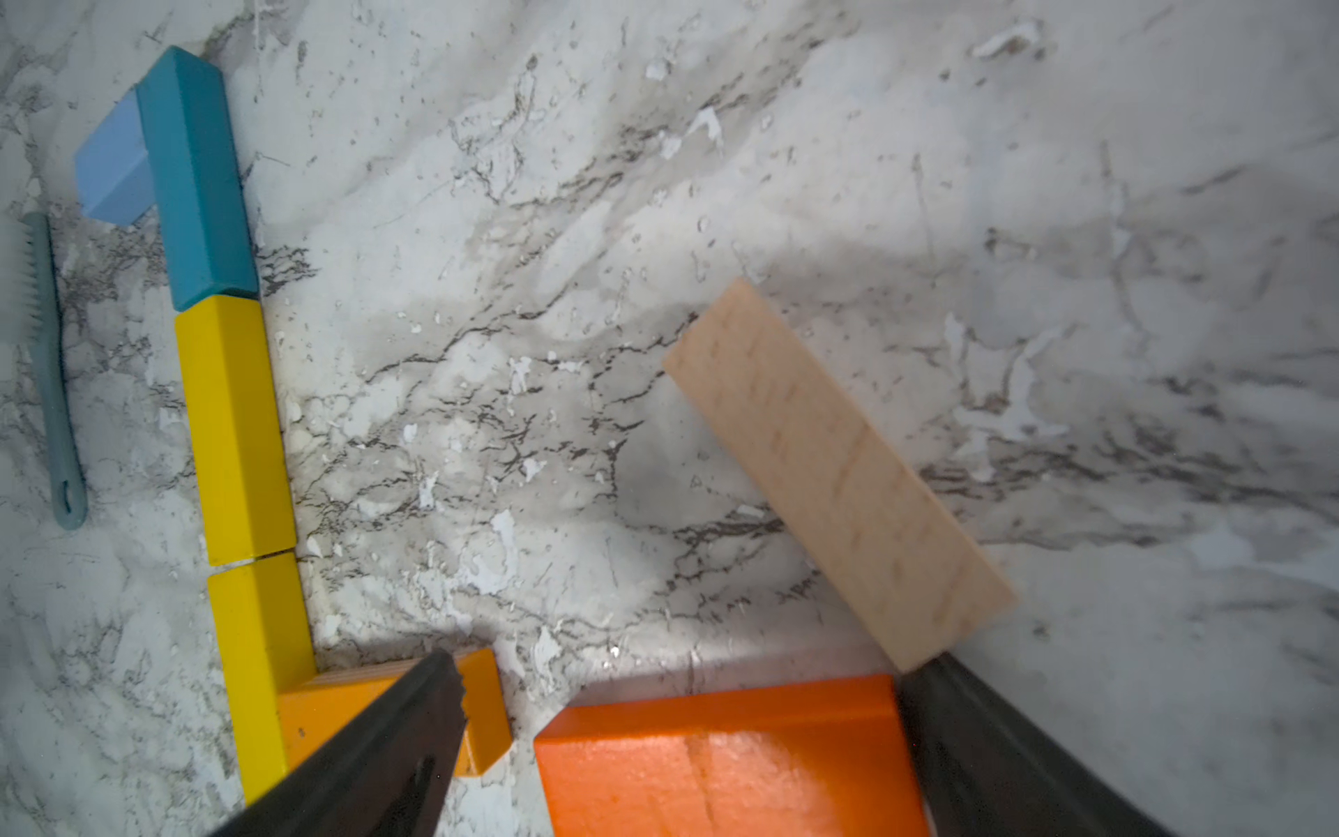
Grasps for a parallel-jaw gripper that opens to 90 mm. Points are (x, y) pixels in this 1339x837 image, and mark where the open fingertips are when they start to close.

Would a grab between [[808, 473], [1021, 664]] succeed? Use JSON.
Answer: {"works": false, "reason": "finger_hits_object"}

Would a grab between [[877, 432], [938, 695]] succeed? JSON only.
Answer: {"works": false, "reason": "finger_hits_object"}

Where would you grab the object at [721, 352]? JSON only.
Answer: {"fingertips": [[739, 527], [915, 377]]}

